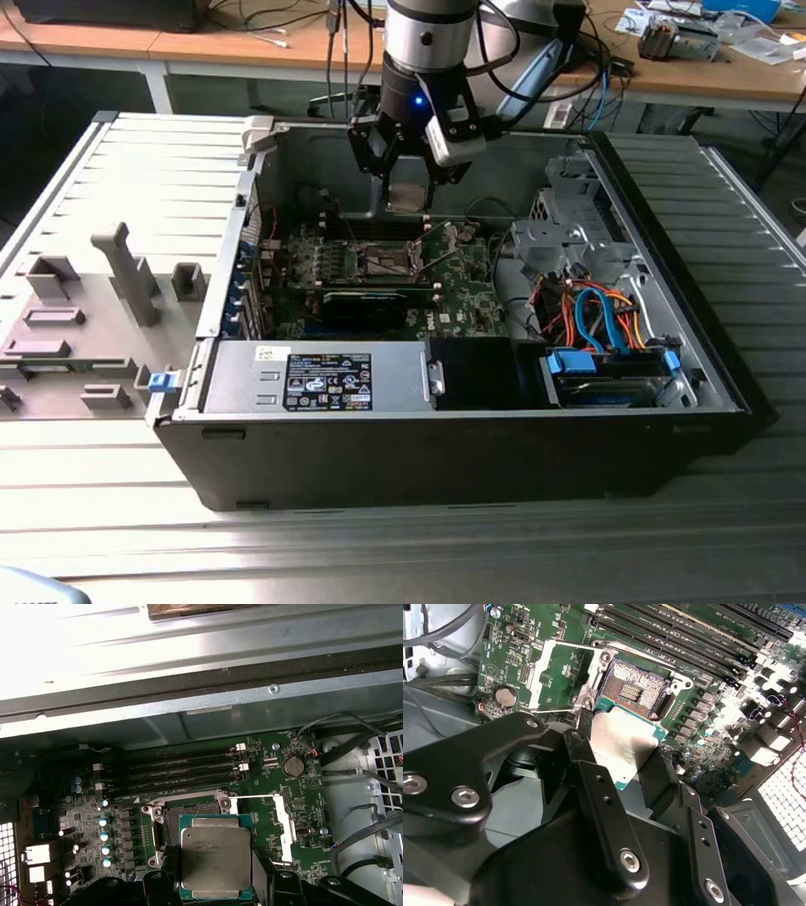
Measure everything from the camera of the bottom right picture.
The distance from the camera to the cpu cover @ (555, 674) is 9.3 inches.
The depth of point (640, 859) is 2.5 inches.
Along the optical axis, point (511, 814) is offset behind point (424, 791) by 5.8 inches.
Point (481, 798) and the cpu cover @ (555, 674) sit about 7.7 inches from each other.
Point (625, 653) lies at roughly 8.3 inches from the camera.
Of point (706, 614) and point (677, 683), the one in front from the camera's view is point (706, 614).
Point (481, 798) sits 2.5 inches from the camera.
